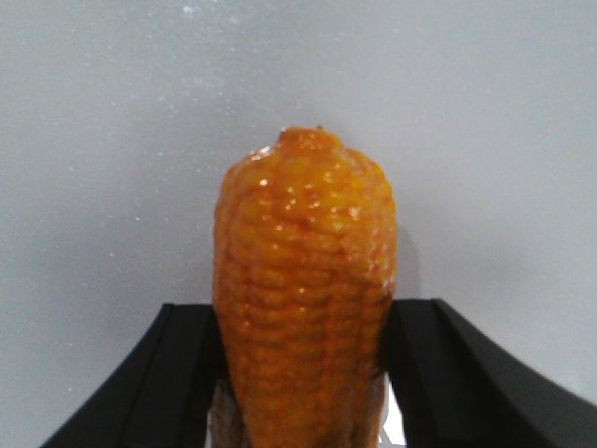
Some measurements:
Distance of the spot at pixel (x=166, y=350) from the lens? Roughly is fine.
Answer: about 0.09 m
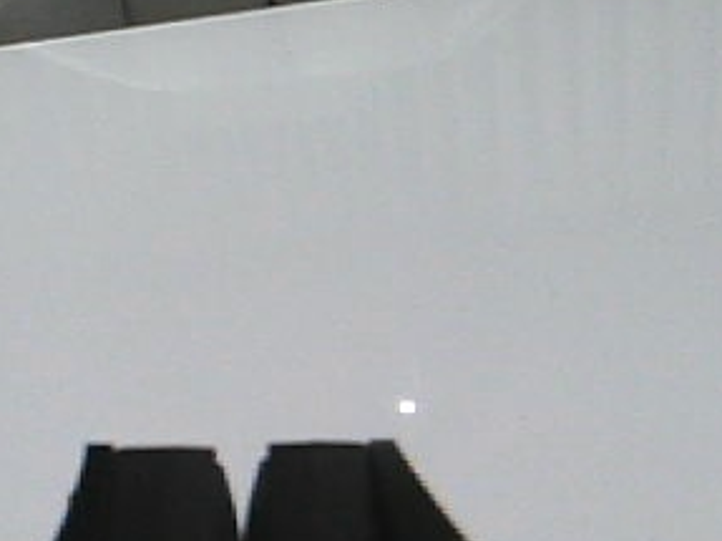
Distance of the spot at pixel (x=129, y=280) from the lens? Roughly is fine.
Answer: about 0.55 m
